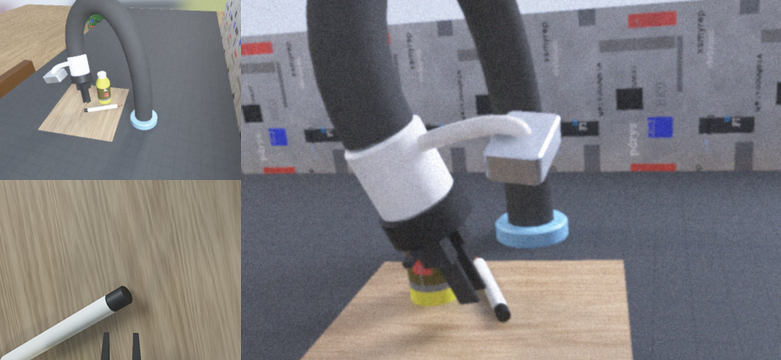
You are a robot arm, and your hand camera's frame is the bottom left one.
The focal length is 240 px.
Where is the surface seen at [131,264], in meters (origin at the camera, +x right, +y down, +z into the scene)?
(0.007, -0.004, 0.165)

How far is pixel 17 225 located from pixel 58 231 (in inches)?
1.45

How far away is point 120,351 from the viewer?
0.18 m

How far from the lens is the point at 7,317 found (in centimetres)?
20.3

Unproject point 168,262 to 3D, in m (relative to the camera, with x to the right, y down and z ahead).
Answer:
(0.031, -0.005, 0.158)

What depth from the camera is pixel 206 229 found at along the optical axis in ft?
0.49

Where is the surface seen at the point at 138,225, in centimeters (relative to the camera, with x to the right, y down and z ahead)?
(1.2, -3.0, 16.0)

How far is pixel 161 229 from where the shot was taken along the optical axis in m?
0.16

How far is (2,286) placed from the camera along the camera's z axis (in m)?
0.20

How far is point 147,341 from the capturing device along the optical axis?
6.75 inches

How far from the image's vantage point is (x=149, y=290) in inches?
6.50

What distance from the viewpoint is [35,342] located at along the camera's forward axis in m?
0.18

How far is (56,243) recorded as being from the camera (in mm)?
179
